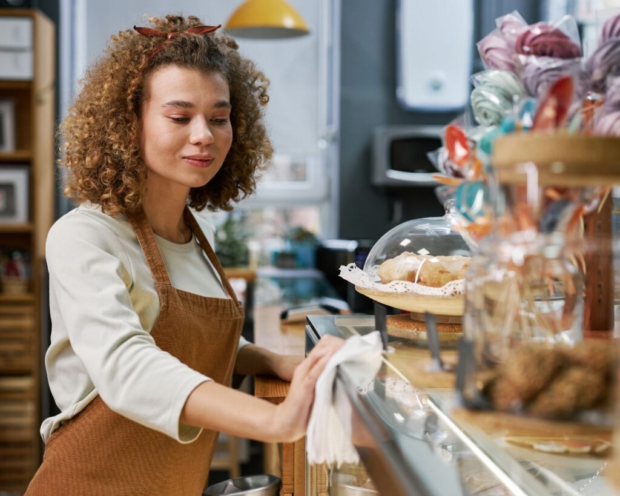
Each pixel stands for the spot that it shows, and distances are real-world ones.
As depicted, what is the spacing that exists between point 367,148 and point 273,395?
128 inches

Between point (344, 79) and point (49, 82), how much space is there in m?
1.64

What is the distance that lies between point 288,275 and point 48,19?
6.33 feet

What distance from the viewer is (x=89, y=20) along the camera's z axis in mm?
4512

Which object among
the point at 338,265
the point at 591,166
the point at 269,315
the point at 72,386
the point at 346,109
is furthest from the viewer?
the point at 346,109

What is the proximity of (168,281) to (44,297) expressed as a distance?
9.19ft

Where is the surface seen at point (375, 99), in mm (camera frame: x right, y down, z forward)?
(382, -874, 4438)

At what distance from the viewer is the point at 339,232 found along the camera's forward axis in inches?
177

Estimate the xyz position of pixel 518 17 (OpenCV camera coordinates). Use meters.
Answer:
(0.25, -0.28, 0.90)

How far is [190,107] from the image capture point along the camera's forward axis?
1.34 metres

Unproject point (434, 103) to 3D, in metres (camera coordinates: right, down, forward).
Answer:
(0.71, -0.82, 4.30)

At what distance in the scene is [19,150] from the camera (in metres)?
4.10

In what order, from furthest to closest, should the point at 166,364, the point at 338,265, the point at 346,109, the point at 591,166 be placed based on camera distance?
the point at 346,109 → the point at 338,265 → the point at 166,364 → the point at 591,166

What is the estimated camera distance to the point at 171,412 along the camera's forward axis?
0.90m

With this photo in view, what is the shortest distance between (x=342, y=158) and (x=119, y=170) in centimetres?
308

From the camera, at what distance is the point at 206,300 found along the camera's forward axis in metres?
1.44

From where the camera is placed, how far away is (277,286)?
392 cm

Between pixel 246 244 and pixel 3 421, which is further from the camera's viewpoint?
pixel 246 244

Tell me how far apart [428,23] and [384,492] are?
3994 mm

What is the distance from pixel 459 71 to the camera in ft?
14.2

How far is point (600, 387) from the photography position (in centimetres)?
53

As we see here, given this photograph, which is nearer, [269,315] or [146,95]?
[146,95]

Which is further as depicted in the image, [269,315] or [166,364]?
[269,315]
